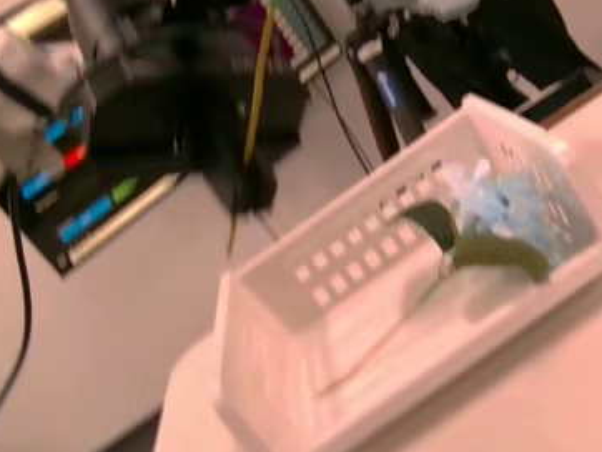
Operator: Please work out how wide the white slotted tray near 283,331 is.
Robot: 35.6 centimeters.
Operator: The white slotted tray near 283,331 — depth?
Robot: 76.2 centimeters.
